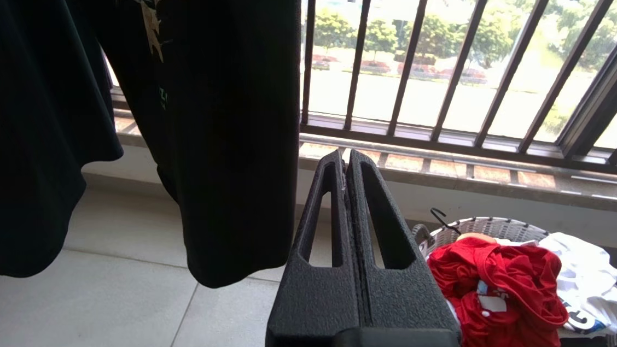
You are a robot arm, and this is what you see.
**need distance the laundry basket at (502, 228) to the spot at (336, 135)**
0.504 m

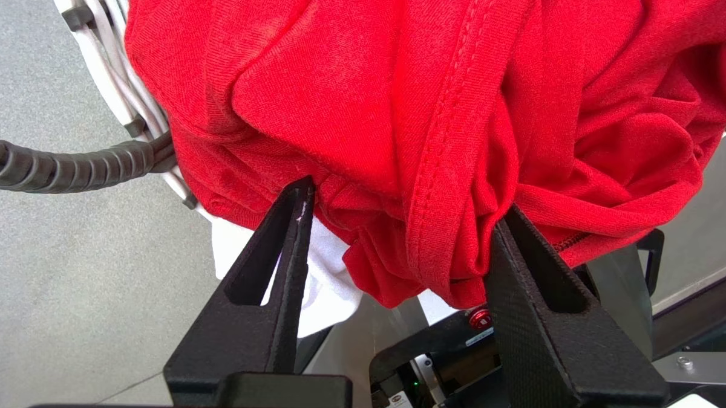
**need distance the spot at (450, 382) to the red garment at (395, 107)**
0.504 m

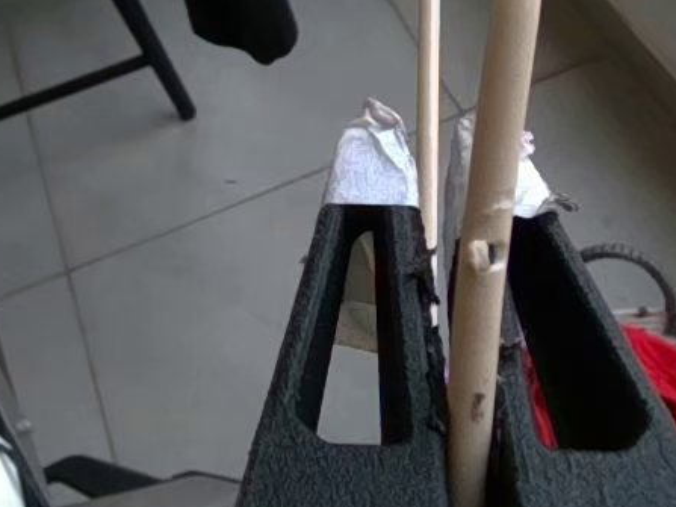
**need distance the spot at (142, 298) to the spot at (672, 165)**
0.732 m

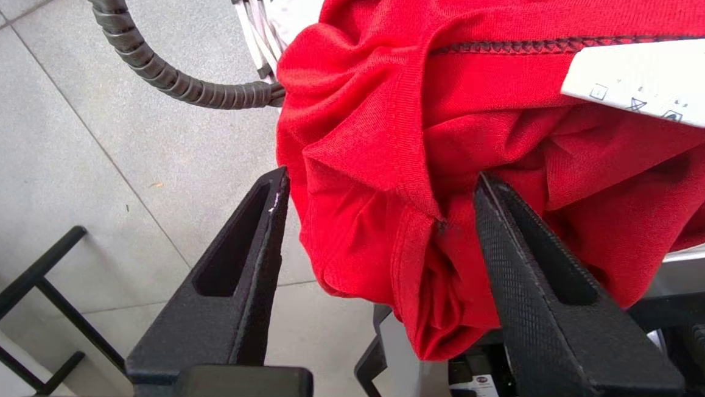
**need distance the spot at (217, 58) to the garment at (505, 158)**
0.550 m

